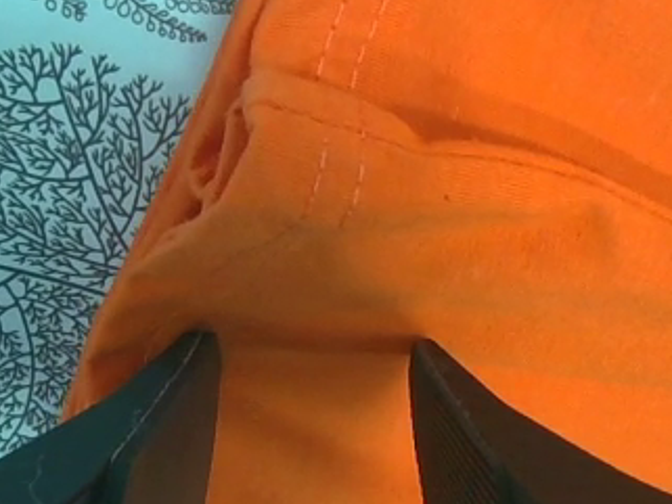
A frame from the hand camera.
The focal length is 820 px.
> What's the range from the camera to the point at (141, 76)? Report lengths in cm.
Somewhere near 12.8 cm.
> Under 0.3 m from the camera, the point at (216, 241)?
yes
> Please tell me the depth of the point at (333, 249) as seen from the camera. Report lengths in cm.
Somewhere near 13.8 cm.
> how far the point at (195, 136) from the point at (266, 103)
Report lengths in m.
About 0.014 m apart.
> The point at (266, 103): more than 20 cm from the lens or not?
no
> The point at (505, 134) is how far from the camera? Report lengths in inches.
Somewhere near 5.6 in.
